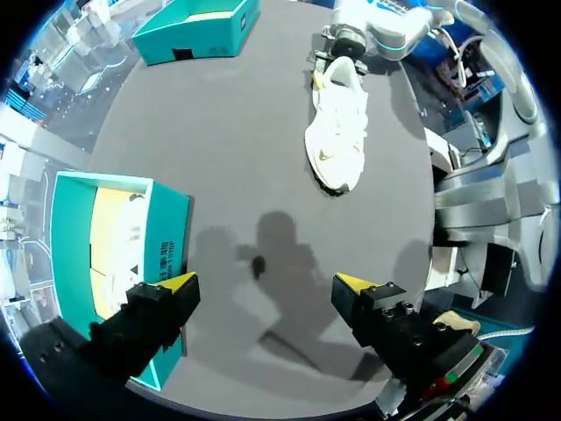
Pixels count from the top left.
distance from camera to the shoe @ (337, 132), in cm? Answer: 28.6
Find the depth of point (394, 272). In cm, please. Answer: 35.1
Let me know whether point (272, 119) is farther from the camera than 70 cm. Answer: No.
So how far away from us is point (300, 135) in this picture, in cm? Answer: 36.3
